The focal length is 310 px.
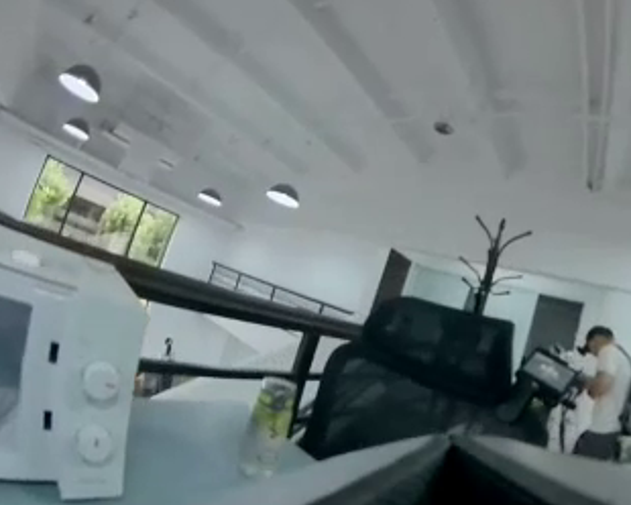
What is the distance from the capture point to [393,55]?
125.10 inches

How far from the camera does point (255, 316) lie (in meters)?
0.948

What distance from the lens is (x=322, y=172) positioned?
644.8cm

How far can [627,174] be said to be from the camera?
2364mm

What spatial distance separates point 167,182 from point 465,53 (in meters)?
6.323

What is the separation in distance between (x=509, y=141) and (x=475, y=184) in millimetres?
888

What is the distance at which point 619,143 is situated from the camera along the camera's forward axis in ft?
6.607

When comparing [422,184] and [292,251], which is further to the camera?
[292,251]

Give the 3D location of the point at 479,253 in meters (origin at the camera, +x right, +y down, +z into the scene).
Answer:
(2.173, -0.020, 3.727)

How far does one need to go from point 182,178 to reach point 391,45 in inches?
213.30

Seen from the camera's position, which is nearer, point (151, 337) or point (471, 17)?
point (471, 17)

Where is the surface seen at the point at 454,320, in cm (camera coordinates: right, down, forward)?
(29.8, 14.9, 61.0)

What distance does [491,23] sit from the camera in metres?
2.109

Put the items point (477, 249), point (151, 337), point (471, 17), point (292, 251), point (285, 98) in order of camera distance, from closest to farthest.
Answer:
point (471, 17)
point (477, 249)
point (285, 98)
point (292, 251)
point (151, 337)

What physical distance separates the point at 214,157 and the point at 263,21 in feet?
13.431

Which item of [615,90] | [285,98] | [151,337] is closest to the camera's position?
[615,90]

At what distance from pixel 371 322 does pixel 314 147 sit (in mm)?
5350

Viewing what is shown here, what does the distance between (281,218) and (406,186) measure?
9.553ft

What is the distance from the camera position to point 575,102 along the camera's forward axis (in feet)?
7.302

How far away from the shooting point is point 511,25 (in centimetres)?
199.7

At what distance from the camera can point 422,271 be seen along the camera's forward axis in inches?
214.55

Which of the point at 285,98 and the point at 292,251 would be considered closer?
the point at 285,98

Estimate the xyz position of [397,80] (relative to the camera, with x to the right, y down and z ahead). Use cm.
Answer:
(88.2, -214.5, 349.6)
